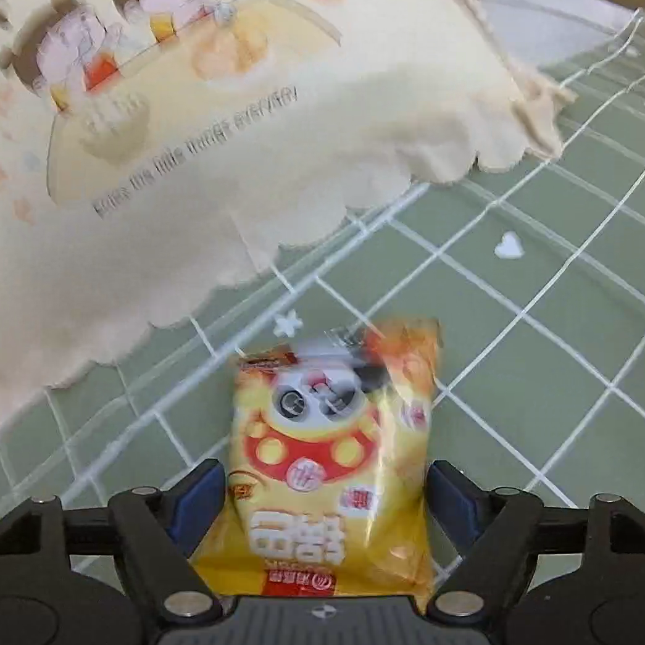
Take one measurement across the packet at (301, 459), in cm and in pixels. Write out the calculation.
Real size ~ 5.7 cm
Endpoints: (230, 457), (426, 464)
Size in pixels = sqrt((426 - 230)**2 + (464 - 457)**2) = 196 px
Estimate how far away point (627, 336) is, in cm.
16.6
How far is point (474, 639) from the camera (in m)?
0.05
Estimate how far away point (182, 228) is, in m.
0.21
